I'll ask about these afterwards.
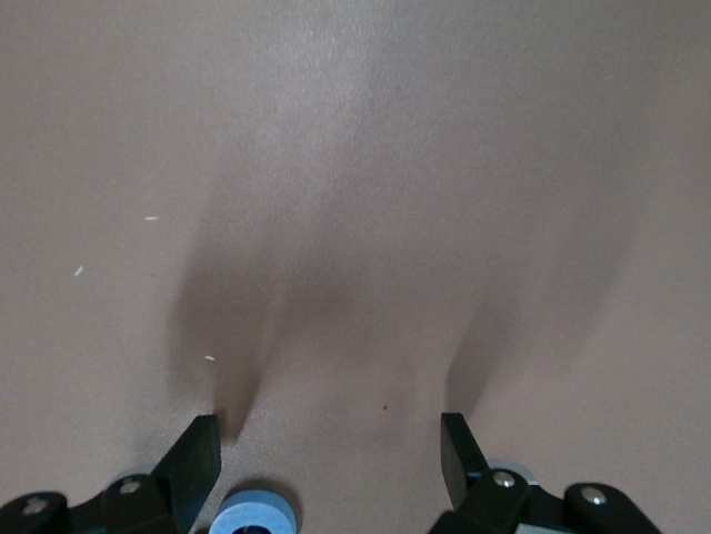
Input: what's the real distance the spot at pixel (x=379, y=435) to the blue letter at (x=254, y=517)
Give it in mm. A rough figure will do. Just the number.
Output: 53
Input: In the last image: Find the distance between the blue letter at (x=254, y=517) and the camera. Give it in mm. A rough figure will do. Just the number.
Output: 151
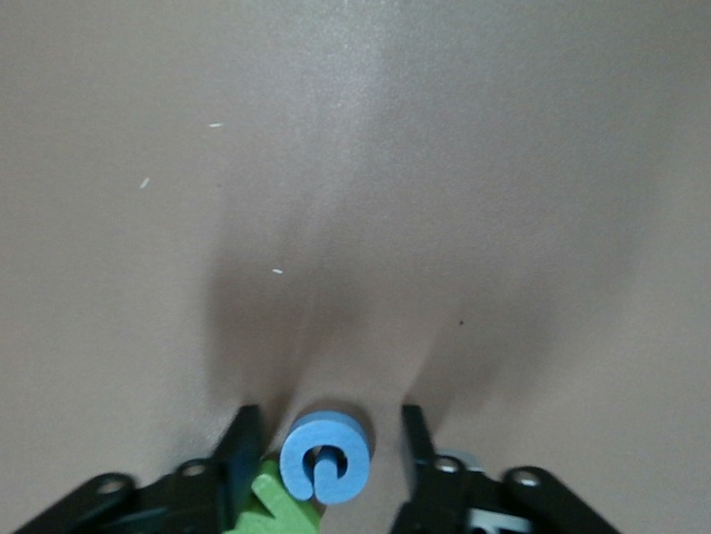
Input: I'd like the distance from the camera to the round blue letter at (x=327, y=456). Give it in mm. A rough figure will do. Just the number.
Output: 148
